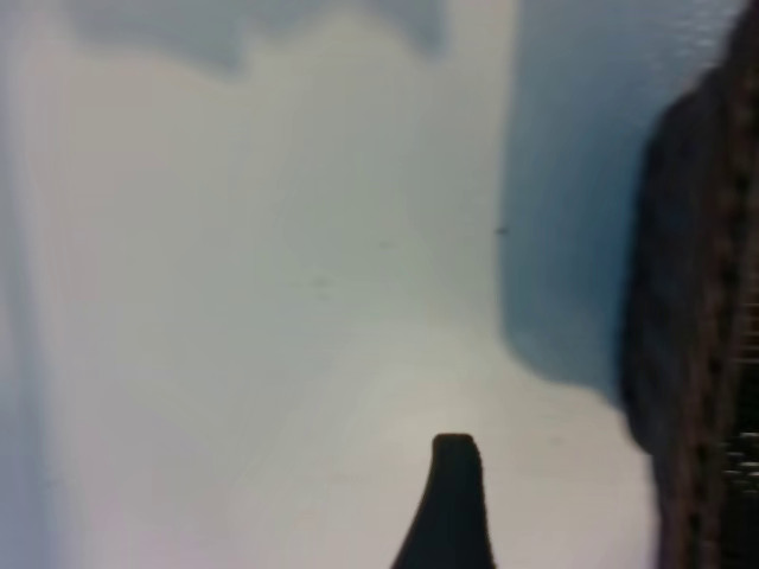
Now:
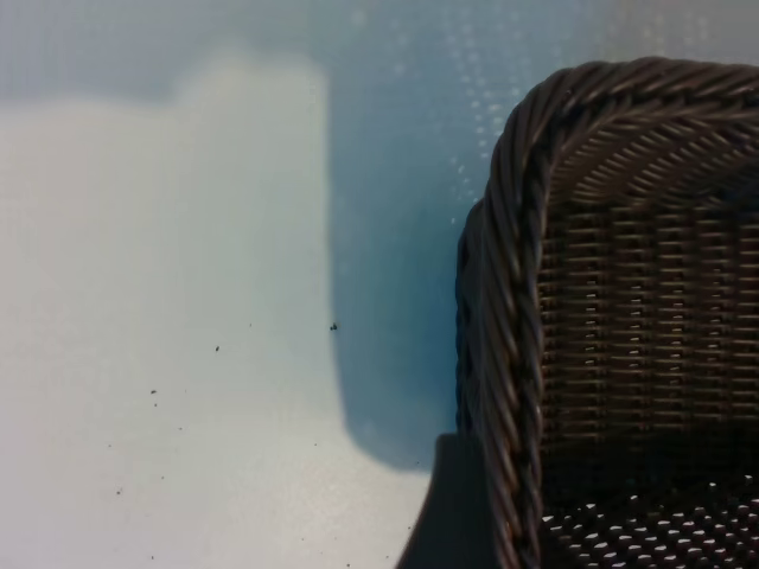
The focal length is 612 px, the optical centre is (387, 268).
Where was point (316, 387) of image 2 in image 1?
[477, 289]
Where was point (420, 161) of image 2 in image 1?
[610, 57]
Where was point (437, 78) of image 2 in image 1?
out of view
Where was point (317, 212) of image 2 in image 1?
[494, 109]
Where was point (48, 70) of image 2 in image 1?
out of view
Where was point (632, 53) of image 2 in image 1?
out of view
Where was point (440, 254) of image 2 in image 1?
[621, 161]
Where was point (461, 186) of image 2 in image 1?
[654, 87]
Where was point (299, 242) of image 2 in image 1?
[473, 139]
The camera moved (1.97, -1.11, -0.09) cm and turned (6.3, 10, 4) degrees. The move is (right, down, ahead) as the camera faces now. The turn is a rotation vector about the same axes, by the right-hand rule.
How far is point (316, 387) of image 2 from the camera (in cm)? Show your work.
Same point in image 1: (477, 289)
Lens distortion: small
Without the rotation = (477, 289) rotated by (-6.3, -10, -4) degrees = (373, 354)
Parallax in x = 373 - 316 = 57 px
Pixels from centre = 373 - 387 = -14 px
Depth = (focal length * move right - pixels from centre * move ahead) / parallax = (612 * 1.97 - (-14) * (-0.09)) / 57 = (1205.64 - 1.26) / 57 = 1204.38 / 57 = 21.1 cm
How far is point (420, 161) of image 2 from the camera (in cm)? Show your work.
Same point in image 1: (610, 57)
Lens distortion: small
Without the rotation = (610, 57) rotated by (-6.3, -10, -4) degrees = (479, 127)
Parallax in x = 479 - 420 = 59 px
Pixels from centre = 479 - 387 = 92 px
Depth = (focal length * move right - pixels from centre * move ahead) / parallax = (612 * 1.97 - 92 * (-0.09)) / 59 = (1205.64 - (-8.28)) / 59 = 1213.92 / 59 = 20.6 cm
